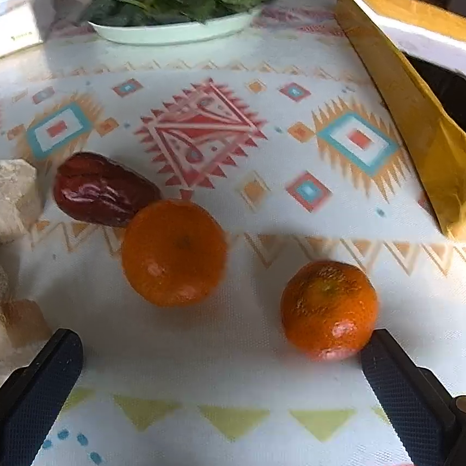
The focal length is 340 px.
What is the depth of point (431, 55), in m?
0.262
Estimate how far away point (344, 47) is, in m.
0.255
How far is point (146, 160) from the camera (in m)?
0.168
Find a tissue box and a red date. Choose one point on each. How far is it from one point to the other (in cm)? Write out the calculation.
Tissue box: at (22, 25), depth ≈ 25.2 cm
Red date: at (97, 190), depth ≈ 12.5 cm
Gap across the image ≈ 25.6 cm
Depth gap = 25.2 − 12.5 = 12.7 cm
Straight-line distance = √(gap across the image² + depth gap²) = √(25.6² + 12.7²) = 28.6 cm
